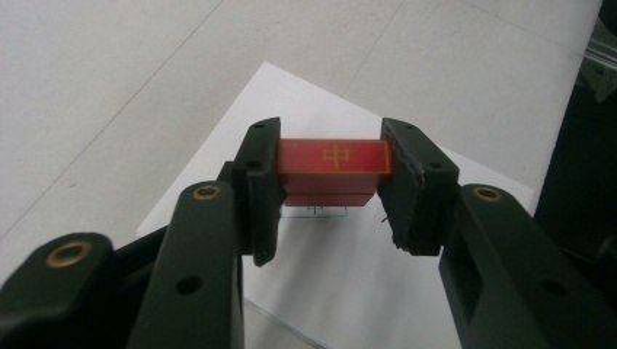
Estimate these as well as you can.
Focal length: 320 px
distance the red stamp near x=333, y=166 and the white paper sheet near x=342, y=284
Report lengths in centimeters. Digits only. Answer: 6.1
Which is nearest the camera out of the red stamp near x=333, y=166 and the white paper sheet near x=342, y=284? Answer: red stamp
Roughly how far is the point at x=200, y=95 from the point at x=386, y=247 in the actual scene in centimeters? Digits only. Answer: 11.9
which one is more distant the point at x=360, y=224 or the point at x=521, y=115 Answer: point at x=521, y=115
How far apart, point to point, are the point at x=521, y=115 and the point at x=488, y=167 in centimeters? Digits only. Answer: 3.9
Give the depth of the point at x=70, y=239 relative to the camera. Report lengths in centimeters. Digits only. Answer: 6.1
For this image, determine the depth of the point at x=488, y=167. Report lengths in centimeters. Digits only. Answer: 15.5
distance from camera to the point at x=386, y=247 in centimeters? Digits only. Answer: 13.9
